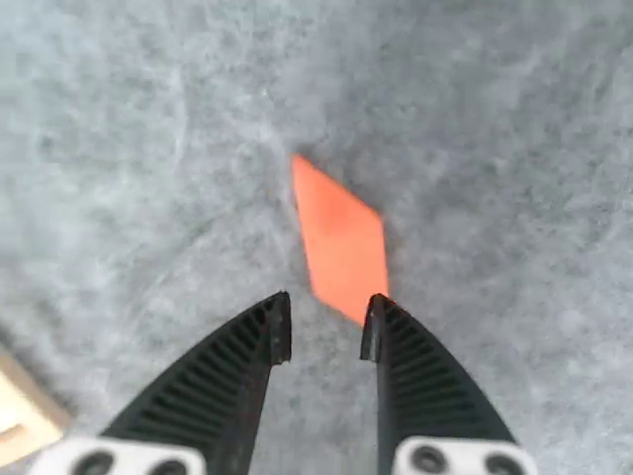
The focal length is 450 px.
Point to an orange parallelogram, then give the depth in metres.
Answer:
(340, 237), 0.155 metres

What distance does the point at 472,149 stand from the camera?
14.5 centimetres

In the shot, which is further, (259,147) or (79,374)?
(79,374)

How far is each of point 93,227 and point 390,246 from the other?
4.17 inches

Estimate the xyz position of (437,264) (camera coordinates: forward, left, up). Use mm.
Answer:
(162, -46, -12)

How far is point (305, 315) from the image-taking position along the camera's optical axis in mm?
171

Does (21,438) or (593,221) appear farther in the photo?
(21,438)

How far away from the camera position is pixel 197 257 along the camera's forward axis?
0.537ft

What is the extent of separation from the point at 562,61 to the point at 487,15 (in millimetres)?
27

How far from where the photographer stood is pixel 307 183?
149 mm

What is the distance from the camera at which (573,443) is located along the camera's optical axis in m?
0.19

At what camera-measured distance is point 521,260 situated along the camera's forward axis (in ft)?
0.53

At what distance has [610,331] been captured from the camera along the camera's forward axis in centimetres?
17.2

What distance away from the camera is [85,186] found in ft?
0.51

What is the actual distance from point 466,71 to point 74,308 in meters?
0.16

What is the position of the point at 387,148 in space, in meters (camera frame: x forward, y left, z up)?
(0.145, -0.025, 0.027)

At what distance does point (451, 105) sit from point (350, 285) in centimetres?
6.9
